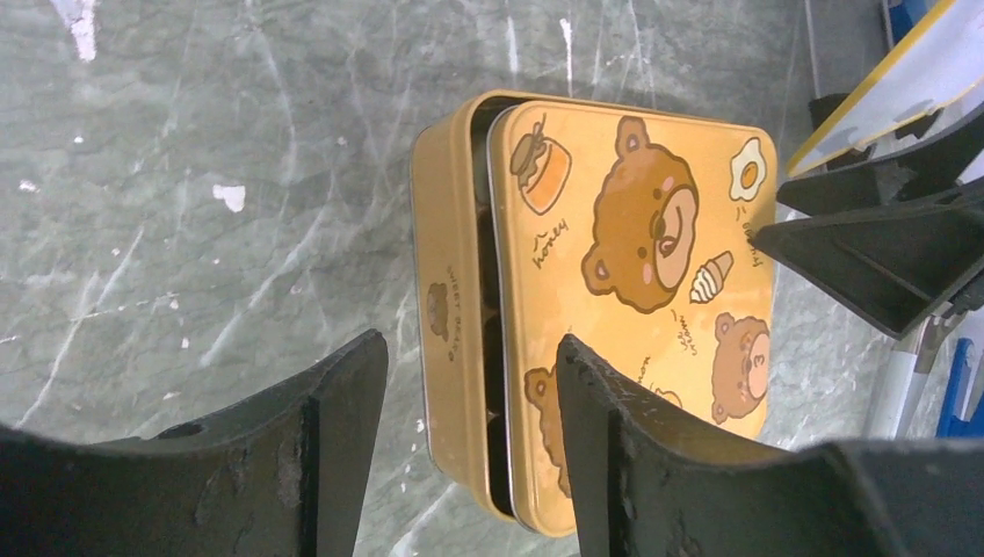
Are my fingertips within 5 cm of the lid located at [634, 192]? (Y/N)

N.

